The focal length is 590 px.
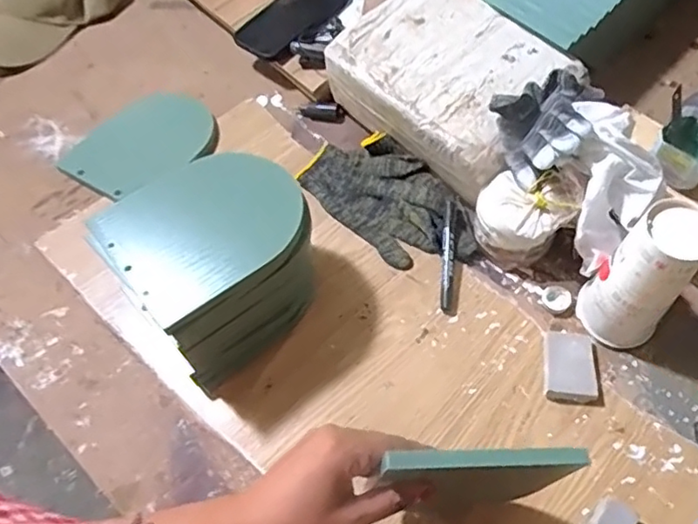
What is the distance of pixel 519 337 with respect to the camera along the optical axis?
24.42 inches

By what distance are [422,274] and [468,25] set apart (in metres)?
0.312

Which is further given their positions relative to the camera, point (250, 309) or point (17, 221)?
point (17, 221)

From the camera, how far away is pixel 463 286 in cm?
65.6

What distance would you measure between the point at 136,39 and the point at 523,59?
614mm

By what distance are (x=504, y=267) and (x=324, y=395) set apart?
24.4 cm

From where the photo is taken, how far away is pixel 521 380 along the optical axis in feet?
1.953

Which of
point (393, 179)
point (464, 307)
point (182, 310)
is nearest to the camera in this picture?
point (182, 310)

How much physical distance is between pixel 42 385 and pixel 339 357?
30.3 centimetres

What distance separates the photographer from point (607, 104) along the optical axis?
591 millimetres

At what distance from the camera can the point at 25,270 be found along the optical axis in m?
0.739

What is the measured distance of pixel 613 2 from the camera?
0.668 metres

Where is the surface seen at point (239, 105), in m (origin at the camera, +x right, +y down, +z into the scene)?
(-0.148, -0.218, 0.856)

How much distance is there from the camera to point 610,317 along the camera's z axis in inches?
22.27

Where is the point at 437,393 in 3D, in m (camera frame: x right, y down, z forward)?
(0.092, 0.135, 0.600)

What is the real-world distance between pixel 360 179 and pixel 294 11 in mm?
305

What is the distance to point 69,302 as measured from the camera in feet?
2.335

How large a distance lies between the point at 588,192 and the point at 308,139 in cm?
39.1

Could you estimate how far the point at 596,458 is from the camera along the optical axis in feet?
1.802

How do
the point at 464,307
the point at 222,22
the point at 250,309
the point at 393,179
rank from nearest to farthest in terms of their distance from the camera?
the point at 250,309 < the point at 464,307 < the point at 393,179 < the point at 222,22

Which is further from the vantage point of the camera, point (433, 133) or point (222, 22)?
point (222, 22)

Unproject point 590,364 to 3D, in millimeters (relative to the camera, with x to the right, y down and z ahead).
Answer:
(248, 105, 576)

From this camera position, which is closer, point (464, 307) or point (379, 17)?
point (464, 307)
